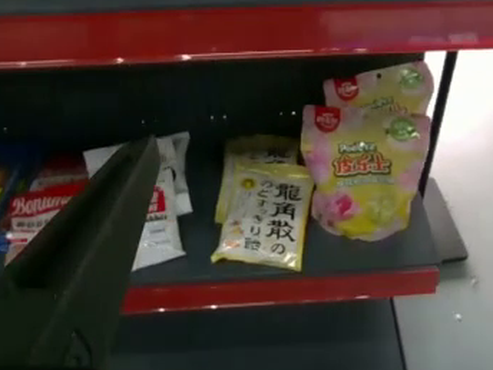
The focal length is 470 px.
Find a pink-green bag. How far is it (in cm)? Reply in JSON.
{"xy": [367, 168], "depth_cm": 66.3}
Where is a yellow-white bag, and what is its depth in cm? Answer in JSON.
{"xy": [267, 220], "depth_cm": 73.2}
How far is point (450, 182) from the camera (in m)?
1.491
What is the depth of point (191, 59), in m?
0.379
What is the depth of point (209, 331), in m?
1.070
